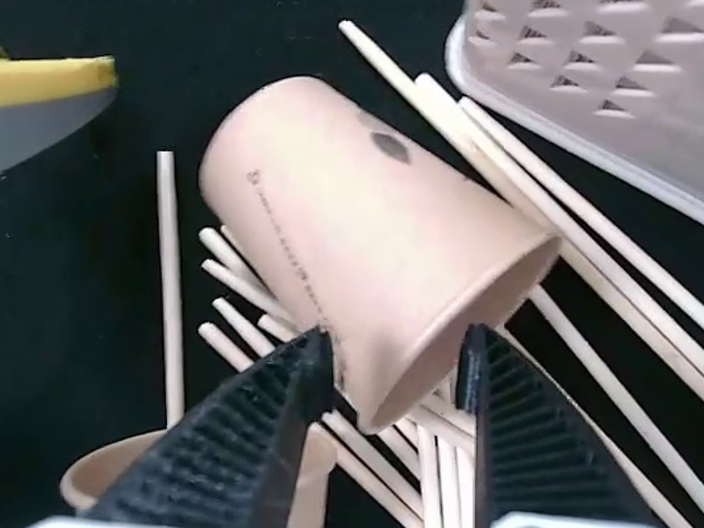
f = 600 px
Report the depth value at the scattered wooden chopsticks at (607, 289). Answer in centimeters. 20.4 centimeters.
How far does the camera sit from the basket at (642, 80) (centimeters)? 15.8 centimeters.
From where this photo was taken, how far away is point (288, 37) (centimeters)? 22.7 centimeters.
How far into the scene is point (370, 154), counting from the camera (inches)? 6.3 inches.
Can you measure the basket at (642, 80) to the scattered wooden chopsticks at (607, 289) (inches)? 2.9 inches.
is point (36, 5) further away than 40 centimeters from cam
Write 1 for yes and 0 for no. 0
